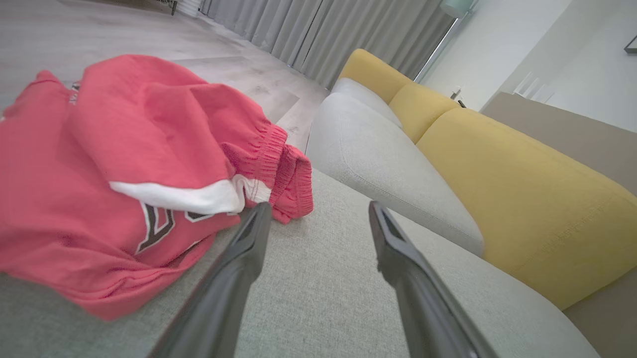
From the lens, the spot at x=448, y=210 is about 73 cm away.
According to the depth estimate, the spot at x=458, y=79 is 221 cm from the camera.
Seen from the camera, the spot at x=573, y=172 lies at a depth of 69 cm.
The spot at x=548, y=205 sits 69 cm from the camera.
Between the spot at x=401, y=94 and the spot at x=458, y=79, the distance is 52 cm.
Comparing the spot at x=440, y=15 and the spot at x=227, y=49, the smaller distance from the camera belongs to the spot at x=227, y=49.
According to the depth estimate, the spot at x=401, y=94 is 247 cm from the camera.
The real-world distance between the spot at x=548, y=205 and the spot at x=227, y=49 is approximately 265 cm.
